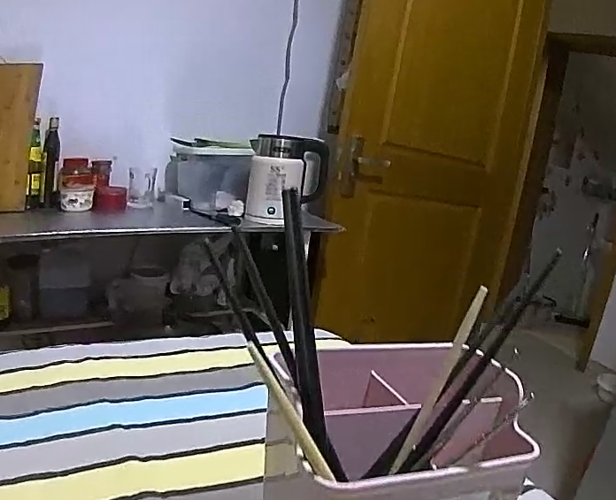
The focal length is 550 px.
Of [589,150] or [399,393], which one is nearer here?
[399,393]

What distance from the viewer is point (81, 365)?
1.821ft

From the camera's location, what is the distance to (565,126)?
3.507 metres

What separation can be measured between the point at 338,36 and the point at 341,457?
6.133ft

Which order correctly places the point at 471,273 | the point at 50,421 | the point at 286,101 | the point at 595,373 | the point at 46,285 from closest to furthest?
the point at 50,421
the point at 46,285
the point at 286,101
the point at 471,273
the point at 595,373

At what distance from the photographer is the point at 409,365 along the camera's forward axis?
0.346 m

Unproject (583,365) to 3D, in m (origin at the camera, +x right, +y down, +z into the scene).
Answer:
(1.625, 0.602, 2.866)

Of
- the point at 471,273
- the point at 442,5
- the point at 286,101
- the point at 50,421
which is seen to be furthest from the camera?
the point at 471,273

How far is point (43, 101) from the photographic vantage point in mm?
1470

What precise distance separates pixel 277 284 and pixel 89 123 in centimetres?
79.4

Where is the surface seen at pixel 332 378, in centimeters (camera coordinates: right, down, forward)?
(1.5, 7.9, 32.7)

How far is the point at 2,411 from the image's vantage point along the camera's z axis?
445mm

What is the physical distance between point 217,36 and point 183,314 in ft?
3.004

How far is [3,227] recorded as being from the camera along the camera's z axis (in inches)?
46.68

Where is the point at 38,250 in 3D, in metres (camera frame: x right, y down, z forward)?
(-0.779, -0.045, 1.459)

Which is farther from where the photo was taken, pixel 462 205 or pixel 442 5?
pixel 462 205

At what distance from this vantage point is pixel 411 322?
1952 mm

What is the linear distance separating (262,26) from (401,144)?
62.6 centimetres

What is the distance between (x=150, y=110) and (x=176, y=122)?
9.8 centimetres

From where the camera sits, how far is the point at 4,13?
1343mm

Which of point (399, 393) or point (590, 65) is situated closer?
point (399, 393)

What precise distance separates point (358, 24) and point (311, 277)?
82.7cm

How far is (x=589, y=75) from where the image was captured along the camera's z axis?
3.220 meters
